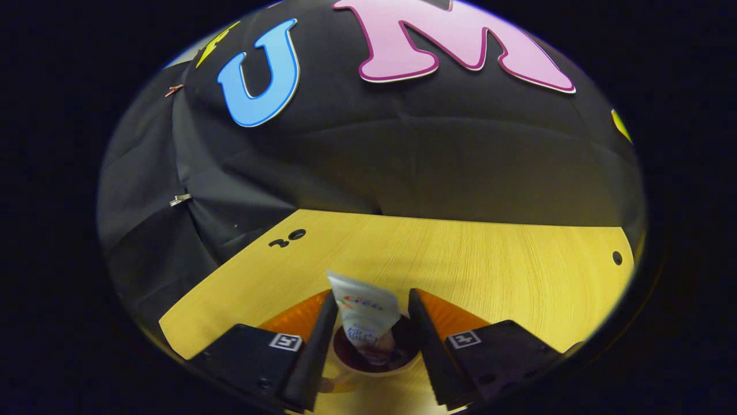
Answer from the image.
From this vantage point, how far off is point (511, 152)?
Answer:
0.224 meters, roughly.
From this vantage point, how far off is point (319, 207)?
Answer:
0.543 meters, roughly.
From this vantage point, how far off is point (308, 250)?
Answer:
0.388 meters, roughly.
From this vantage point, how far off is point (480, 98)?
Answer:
0.185 meters, roughly.
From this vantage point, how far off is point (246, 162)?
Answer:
0.449 meters, roughly.
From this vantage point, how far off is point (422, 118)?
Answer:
0.249 meters, roughly.
